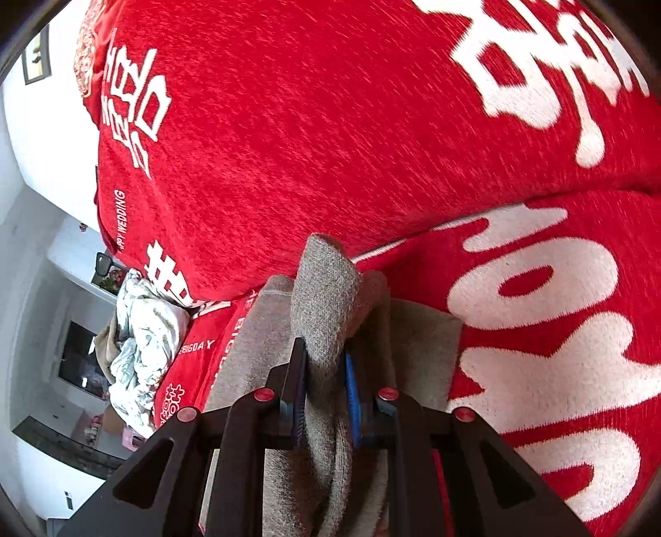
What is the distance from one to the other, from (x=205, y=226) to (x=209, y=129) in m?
0.14

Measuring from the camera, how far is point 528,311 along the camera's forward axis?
12.5cm

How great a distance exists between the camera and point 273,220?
0.24 metres

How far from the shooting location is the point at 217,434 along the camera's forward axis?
0.213 feet

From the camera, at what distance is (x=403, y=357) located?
166 millimetres

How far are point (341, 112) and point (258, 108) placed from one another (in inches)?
2.85

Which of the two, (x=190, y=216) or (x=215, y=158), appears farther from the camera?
(x=190, y=216)

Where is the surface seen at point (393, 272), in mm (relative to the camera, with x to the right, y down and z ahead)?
(68, -10, 242)

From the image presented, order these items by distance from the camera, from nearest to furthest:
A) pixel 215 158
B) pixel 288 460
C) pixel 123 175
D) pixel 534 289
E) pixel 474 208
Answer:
pixel 288 460, pixel 534 289, pixel 474 208, pixel 215 158, pixel 123 175

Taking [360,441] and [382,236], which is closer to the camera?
[360,441]

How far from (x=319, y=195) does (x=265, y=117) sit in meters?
0.08

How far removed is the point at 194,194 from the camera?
0.27 metres

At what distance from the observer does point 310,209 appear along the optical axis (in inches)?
8.36

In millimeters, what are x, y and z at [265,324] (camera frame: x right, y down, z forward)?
(-58, 41, 240)

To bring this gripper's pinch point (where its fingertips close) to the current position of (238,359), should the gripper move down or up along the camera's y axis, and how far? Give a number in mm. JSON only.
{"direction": "down", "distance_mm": 39}

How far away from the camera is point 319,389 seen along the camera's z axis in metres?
0.10

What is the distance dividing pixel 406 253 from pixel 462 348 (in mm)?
121

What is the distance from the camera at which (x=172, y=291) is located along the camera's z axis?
0.69 meters

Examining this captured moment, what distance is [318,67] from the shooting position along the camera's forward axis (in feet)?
0.40

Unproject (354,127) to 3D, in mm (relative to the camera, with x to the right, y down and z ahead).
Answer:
(20, -101, 144)

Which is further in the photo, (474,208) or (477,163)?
(474,208)

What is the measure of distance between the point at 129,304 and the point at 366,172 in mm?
1003

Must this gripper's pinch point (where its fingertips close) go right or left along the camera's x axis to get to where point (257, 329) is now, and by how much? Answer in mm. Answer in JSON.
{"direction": "left", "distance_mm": 66}

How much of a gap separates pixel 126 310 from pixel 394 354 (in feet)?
3.37

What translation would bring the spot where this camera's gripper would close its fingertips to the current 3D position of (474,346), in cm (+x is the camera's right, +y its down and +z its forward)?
(9.9, 0.6, 1.4)

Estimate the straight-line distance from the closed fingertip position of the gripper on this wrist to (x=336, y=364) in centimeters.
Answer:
2.3

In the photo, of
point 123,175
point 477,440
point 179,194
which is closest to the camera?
point 477,440
